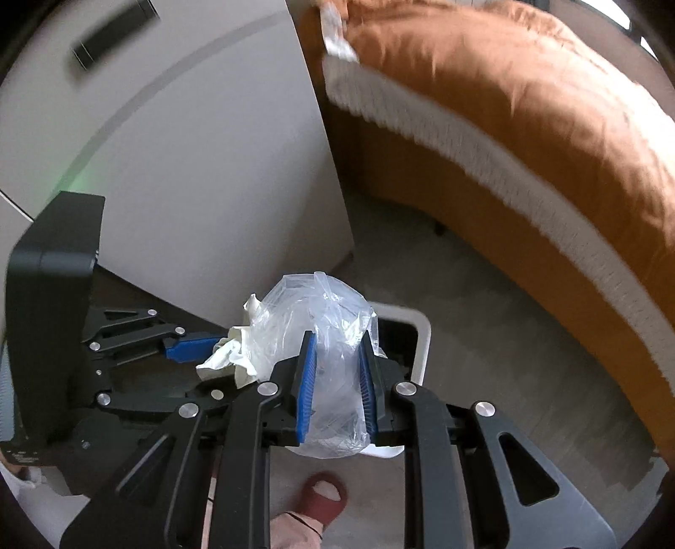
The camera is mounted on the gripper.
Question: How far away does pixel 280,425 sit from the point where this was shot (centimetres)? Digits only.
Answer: 6

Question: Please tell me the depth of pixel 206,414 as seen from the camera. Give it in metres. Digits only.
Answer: 0.06

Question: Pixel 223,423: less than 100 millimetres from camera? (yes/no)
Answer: yes

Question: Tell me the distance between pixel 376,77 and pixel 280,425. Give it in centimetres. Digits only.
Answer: 44

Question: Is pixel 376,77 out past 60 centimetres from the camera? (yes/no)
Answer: no

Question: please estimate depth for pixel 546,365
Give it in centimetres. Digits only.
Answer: 50

